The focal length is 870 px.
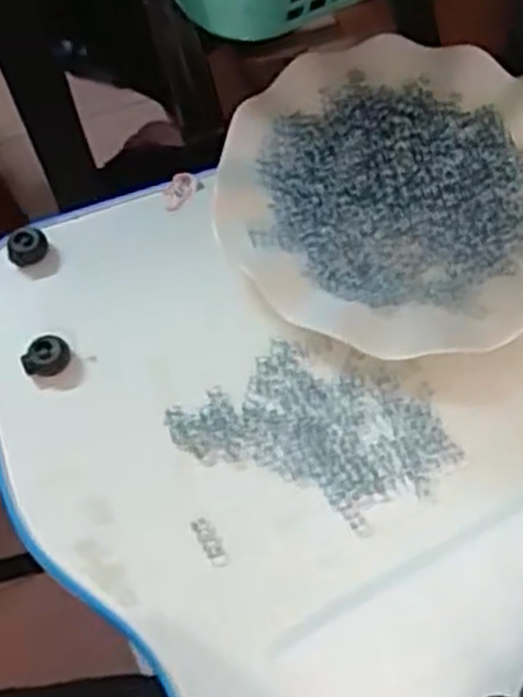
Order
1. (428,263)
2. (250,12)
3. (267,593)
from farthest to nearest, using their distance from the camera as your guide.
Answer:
1. (428,263)
2. (267,593)
3. (250,12)

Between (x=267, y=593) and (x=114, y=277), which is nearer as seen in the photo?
(x=267, y=593)

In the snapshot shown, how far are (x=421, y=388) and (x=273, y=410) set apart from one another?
0.066 m

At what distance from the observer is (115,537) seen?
375 millimetres

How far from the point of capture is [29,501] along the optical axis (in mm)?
380

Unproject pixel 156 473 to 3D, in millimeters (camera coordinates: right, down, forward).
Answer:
(-42, 50, 384)

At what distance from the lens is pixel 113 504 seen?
37.9cm

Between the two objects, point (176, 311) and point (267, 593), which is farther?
point (176, 311)

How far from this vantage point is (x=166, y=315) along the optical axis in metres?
0.412

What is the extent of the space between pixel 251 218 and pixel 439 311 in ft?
0.329

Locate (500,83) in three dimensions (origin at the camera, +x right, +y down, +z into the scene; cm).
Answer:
(12.8, -14.3, 43.9)

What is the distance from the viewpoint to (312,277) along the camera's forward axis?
404mm

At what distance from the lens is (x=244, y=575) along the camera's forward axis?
0.367 metres

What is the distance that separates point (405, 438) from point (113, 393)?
0.130 metres

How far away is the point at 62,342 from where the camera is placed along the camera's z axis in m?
0.407

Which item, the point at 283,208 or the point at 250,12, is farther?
the point at 283,208

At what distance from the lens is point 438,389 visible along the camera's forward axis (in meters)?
0.389

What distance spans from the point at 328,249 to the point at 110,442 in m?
0.129

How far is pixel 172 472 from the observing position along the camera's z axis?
1.260 ft

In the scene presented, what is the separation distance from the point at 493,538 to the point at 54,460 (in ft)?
0.604

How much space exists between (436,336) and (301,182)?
101 mm

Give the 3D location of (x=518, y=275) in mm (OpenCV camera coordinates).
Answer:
(122, -34, 398)

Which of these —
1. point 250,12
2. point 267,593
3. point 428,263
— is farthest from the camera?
point 428,263
